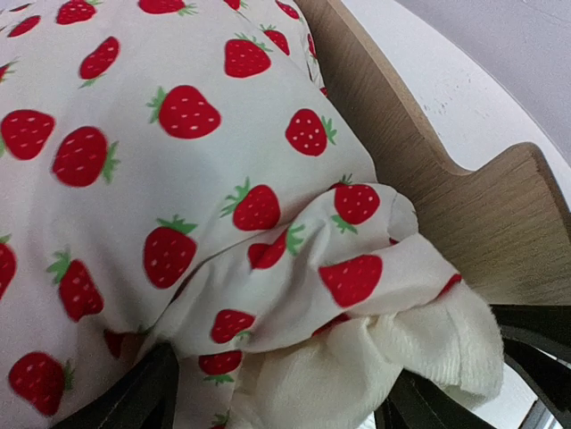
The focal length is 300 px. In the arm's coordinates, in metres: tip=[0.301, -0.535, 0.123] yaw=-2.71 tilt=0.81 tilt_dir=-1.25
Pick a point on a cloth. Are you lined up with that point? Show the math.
Cloth: at (194, 205)
Spot straight below the gripper: (276, 366)
Offset right in the picture ≈ -0.026 m
Offset up in the picture ≈ 0.046 m
Picture right, in the arm's axes = (cos(yaw), sin(yaw)) = (cos(-2.71), sin(-2.71)) = (-0.908, -0.418)
Picture up, in the arm's axes = (-sin(yaw), cos(yaw)) = (0.418, -0.908)
Move = offset right × picture right + offset up × picture up = -0.026 × (-0.908, -0.418) + 0.046 × (0.418, -0.908) = (0.043, -0.031) m
Target = tip + move = (0.301, -0.535) + (0.043, -0.031) = (0.344, -0.566) m
Length of the move = √(0.043² + (-0.031)²) = 0.053 m
Lined up (within 0.02 m)? 0.053 ≥ 0.02, so no
